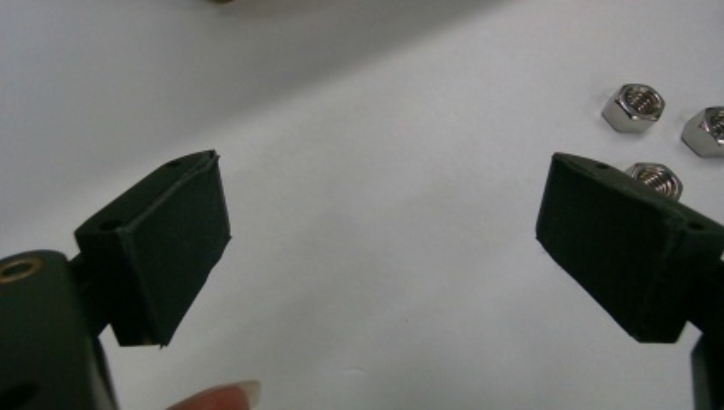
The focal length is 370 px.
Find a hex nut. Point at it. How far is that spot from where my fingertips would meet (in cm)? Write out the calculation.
Where the fingertips would meet: at (378, 189), depth ≈ 10.8 cm
Hex nut: at (634, 106), depth ≈ 17.5 cm
Forward = object depth − fingertip depth = 17.5 − 10.8 = 6.7 cm
Right of the fingertips ≈ 12.5 cm
Down from the fingertips ≈ -4.2 cm
Distance = √(forward² + right² + down²) = √(6.7² + 12.5² + (-4.2)²) = 14.8 cm
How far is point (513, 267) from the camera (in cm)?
15.8
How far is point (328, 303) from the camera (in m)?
0.152
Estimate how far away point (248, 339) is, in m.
0.146
